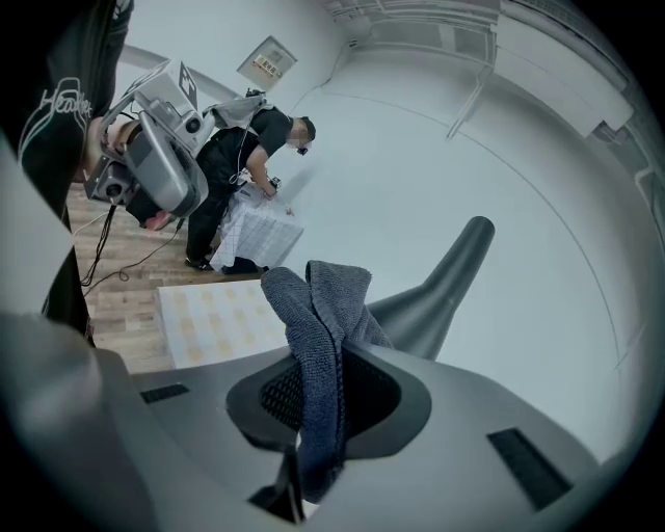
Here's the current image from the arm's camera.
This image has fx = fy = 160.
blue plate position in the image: Not in this picture.
